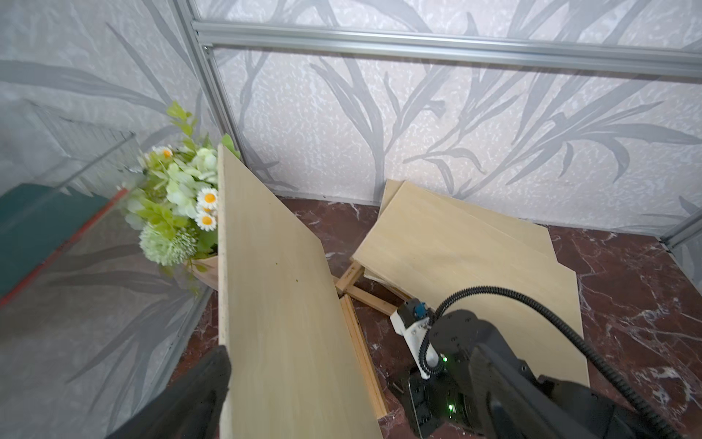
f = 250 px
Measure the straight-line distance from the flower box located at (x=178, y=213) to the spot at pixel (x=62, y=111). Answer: about 20.1 cm
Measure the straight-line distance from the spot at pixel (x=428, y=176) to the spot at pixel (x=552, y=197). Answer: about 33.6 cm
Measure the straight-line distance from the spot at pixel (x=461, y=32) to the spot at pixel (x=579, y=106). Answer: about 29.2 cm
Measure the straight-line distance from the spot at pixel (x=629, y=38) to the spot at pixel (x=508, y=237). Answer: about 39.2 cm
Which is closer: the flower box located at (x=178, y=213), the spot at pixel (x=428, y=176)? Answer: the flower box located at (x=178, y=213)
